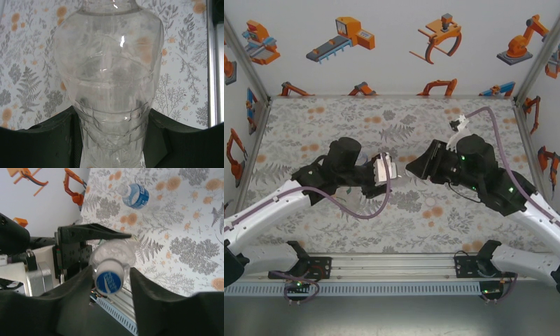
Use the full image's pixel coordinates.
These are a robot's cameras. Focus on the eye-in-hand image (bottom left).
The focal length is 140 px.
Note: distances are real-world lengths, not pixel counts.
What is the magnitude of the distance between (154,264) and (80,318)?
0.382 m

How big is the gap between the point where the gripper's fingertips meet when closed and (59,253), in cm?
8.5

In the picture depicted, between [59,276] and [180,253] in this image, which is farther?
[180,253]

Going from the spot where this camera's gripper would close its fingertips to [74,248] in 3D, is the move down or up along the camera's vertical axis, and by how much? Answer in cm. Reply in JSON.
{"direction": "up", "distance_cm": 2.4}

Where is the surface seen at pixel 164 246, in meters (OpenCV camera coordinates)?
(0.159, -0.017, 0.424)

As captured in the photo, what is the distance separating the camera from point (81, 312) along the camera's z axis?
96 mm

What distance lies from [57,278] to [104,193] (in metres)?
0.537

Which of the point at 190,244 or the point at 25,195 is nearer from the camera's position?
the point at 190,244

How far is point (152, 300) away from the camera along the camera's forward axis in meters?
0.065

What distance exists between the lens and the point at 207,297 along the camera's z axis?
0.110 ft

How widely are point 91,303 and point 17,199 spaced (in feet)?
1.889

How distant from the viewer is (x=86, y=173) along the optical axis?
2.627 feet

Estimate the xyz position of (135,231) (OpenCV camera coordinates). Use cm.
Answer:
(8.4, -7.3, 50.3)

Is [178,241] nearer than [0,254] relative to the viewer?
No

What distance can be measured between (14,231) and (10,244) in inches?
0.75

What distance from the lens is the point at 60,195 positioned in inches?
28.87

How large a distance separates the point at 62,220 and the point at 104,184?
31.2 cm

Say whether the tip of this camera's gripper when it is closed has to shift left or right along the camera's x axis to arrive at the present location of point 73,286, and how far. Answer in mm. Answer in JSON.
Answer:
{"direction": "left", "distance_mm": 23}

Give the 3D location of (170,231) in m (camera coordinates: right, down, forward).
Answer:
(0.175, -0.060, 0.413)

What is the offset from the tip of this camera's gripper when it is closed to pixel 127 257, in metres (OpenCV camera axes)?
(0.022, -0.012, 0.035)

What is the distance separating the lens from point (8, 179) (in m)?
0.572

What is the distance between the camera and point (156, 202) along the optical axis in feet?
1.481

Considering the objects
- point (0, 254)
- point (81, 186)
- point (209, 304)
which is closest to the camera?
point (209, 304)

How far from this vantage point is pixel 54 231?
0.763 meters

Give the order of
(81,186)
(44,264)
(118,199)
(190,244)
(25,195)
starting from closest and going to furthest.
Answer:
(44,264), (190,244), (118,199), (25,195), (81,186)

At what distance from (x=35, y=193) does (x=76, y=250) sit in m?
0.595

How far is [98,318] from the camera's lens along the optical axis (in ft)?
1.989
